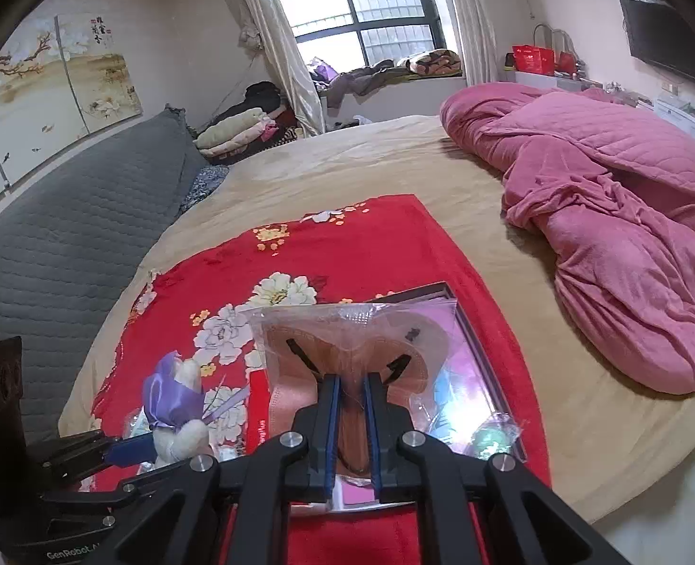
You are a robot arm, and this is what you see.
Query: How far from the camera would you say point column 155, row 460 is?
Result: It's 136 millimetres away.
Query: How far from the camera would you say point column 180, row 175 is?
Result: It's 1405 millimetres away.
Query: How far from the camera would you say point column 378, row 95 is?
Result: It's 2424 millimetres away.
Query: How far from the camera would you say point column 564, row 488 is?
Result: It's 202 millimetres away.
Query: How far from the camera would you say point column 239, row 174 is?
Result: It's 1446 millimetres away.
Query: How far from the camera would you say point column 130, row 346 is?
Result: It's 602 millimetres away.
